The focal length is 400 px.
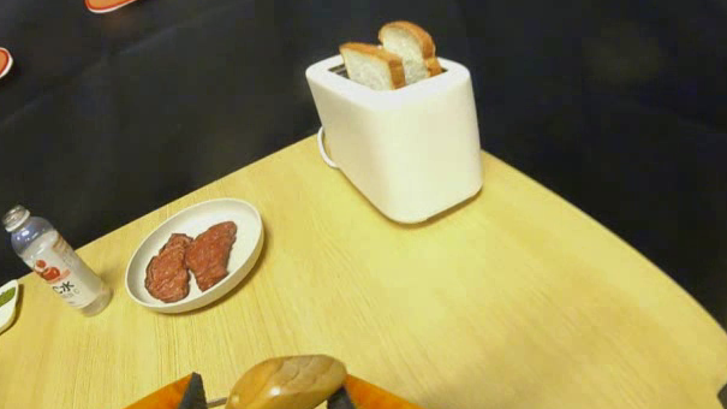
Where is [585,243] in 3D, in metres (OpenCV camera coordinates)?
(0.223, 0.041, 0.331)

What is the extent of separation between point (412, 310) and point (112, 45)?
61.7cm

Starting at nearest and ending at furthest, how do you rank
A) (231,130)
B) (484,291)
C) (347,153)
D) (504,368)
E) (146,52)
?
(504,368) < (484,291) < (347,153) < (146,52) < (231,130)

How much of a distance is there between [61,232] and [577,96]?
1034 millimetres

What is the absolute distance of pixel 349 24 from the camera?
64.3 centimetres

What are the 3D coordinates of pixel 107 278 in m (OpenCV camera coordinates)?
(-0.378, 0.131, 0.477)

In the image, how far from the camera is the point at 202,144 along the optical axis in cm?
64.5

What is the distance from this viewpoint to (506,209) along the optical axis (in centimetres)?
40.1

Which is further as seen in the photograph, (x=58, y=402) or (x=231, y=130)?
(x=231, y=130)

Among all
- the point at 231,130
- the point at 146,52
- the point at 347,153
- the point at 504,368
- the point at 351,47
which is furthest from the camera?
the point at 231,130

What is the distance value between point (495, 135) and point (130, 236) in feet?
2.532

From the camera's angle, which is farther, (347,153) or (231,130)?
(231,130)

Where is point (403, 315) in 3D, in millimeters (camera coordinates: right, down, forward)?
(39, 109, 327)

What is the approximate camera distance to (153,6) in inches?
18.95

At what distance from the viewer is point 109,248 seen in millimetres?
548

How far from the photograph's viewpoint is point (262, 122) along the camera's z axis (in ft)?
2.216

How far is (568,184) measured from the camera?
28.49 inches

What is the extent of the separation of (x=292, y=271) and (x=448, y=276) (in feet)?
0.551

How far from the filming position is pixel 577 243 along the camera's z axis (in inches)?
13.19

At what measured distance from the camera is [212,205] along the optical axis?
513 mm

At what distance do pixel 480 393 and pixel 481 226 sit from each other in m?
0.197

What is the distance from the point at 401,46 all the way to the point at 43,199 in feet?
2.228

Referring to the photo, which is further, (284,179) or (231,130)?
(231,130)
